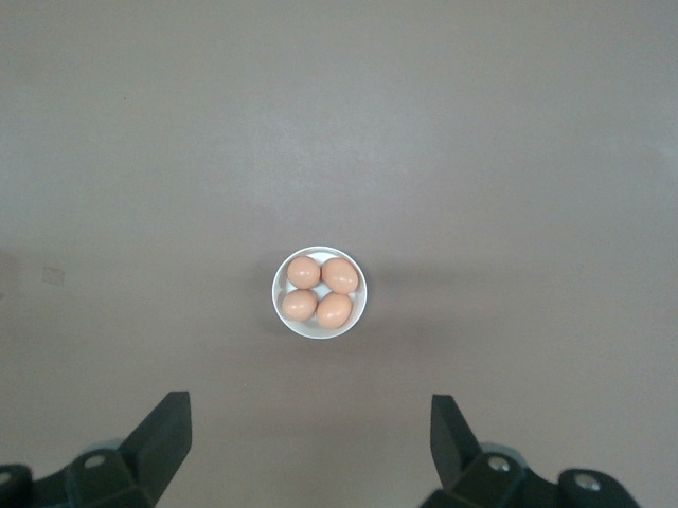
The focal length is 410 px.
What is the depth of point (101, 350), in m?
0.57
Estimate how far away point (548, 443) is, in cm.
59.3
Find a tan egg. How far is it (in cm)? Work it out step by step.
Pixel: (335, 307)
Endpoints: (334, 293), (334, 328)
Apparent span = 328 - 293 = 35 px
Physical span ~ 4.4 cm
Distance from the camera = focal length * physical span / apparent span = 410 * 4.4 / 35 = 51.5 cm
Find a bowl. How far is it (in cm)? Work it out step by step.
Pixel: (309, 328)
Endpoints: (272, 293), (367, 293)
Apparent span = 367 - 272 = 95 px
Physical span ~ 12.0 cm
Distance from the camera = focal length * physical span / apparent span = 410 * 12.0 / 95 = 51.8 cm
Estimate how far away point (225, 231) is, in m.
0.55
